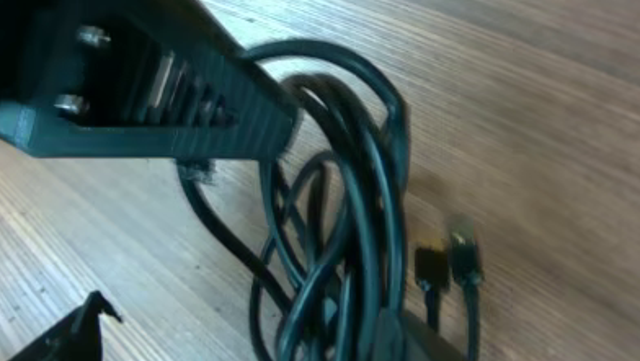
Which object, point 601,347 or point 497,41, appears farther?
point 497,41

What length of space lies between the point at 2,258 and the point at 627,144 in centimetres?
46.2

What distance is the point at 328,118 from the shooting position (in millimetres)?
177

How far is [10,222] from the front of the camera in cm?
43.6

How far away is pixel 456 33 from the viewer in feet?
1.016

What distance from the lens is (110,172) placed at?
0.399 meters

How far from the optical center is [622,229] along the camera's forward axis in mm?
272

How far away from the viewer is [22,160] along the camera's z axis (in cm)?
44.0

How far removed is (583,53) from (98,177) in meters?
0.336

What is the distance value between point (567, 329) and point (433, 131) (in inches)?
4.59

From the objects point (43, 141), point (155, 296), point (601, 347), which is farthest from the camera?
point (155, 296)

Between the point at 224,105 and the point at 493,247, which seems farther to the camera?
the point at 493,247

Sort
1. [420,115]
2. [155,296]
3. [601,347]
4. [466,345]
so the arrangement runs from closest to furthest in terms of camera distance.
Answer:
[601,347] → [466,345] → [420,115] → [155,296]

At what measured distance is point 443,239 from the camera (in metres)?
0.301

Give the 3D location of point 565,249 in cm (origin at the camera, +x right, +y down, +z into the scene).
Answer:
(11.8, 3.3, 27.9)

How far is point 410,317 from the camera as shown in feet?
0.300

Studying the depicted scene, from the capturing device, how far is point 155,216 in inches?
14.82

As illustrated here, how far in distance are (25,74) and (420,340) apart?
0.418 feet

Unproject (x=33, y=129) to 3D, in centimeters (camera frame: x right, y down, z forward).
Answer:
(-8.4, -1.5, 14.5)

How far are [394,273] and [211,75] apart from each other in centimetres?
8.1

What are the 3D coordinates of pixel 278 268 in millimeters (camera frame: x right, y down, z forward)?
(-27, 55, 335)

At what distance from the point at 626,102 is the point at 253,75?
21.0cm

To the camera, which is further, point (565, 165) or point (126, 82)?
point (565, 165)
